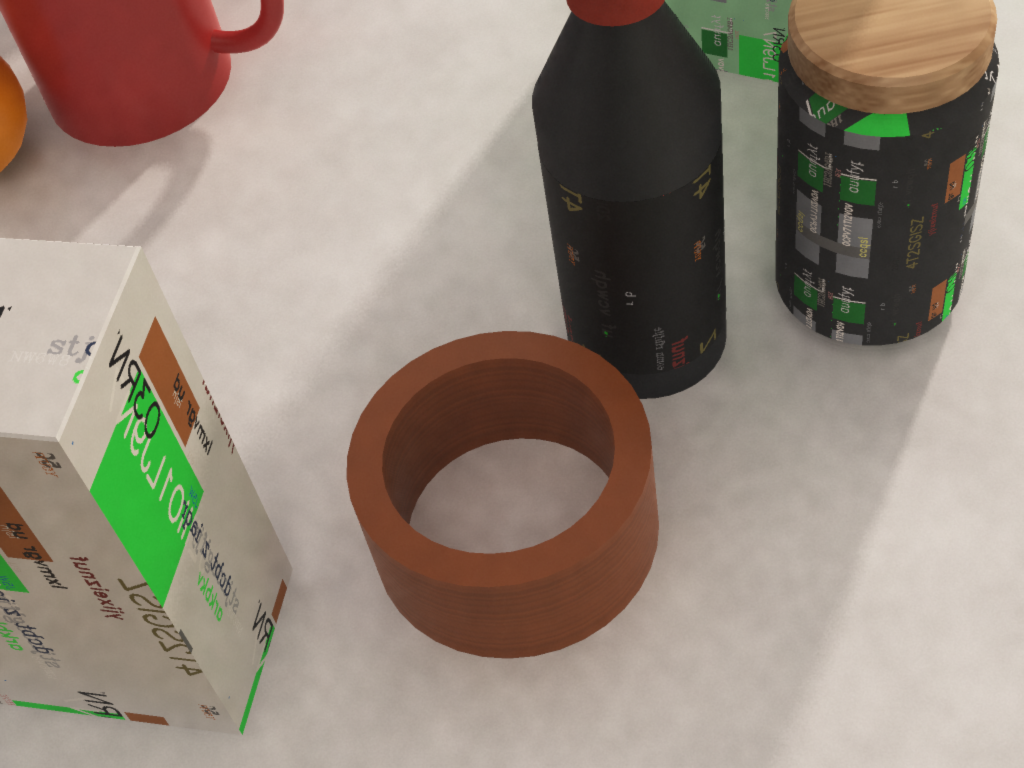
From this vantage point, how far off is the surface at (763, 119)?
roughly 64.9 cm

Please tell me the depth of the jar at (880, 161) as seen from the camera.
roughly 49.1 cm

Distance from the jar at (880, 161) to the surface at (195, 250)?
roughly 29.0 cm

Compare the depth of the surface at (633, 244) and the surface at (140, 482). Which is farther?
the surface at (633, 244)

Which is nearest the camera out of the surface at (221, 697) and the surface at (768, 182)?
the surface at (221, 697)

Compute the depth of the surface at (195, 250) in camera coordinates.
roughly 64.4 cm

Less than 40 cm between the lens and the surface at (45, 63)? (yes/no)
no

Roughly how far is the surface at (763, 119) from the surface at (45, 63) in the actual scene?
roughly 30.0 cm

